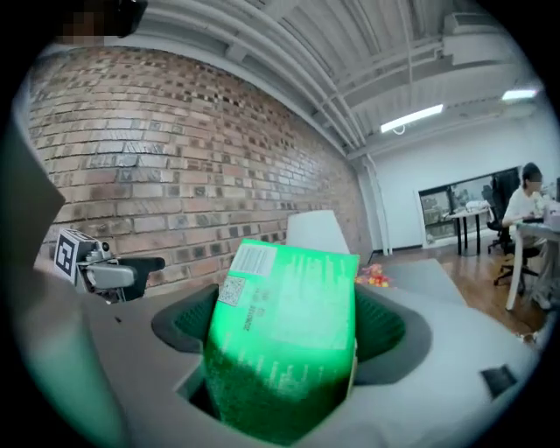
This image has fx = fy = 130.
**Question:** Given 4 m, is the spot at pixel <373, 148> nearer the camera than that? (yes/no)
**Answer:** yes

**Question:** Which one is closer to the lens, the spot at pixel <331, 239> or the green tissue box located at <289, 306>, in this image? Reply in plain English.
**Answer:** When the spot at pixel <331, 239> and the green tissue box located at <289, 306> are compared by distance to the camera, the closer is the green tissue box located at <289, 306>.

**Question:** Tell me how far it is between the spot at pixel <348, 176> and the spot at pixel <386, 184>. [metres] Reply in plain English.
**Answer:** The spot at pixel <348, 176> and the spot at pixel <386, 184> sit about 1.24 m from each other.

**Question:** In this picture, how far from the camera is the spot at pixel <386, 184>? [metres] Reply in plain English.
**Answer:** Seen from the camera, the spot at pixel <386, 184> lies at a depth of 2.71 m.

